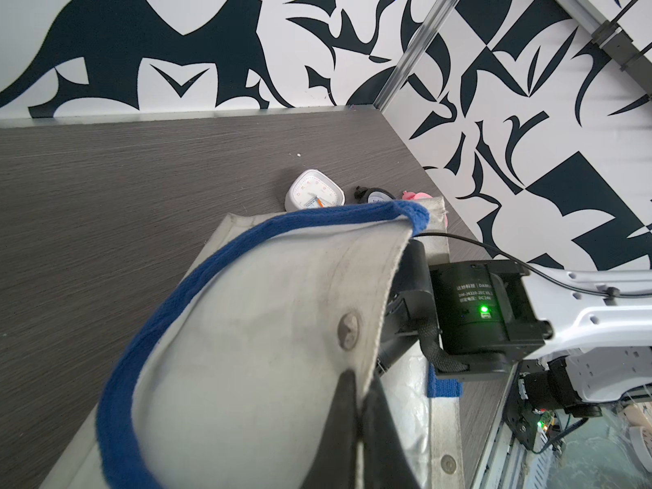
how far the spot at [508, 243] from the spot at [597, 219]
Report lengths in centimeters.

about 20.3 cm

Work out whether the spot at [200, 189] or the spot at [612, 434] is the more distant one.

the spot at [612, 434]

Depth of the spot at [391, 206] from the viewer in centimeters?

about 13.9 cm

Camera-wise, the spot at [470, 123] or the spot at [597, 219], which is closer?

the spot at [597, 219]

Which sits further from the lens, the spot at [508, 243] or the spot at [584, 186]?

the spot at [508, 243]

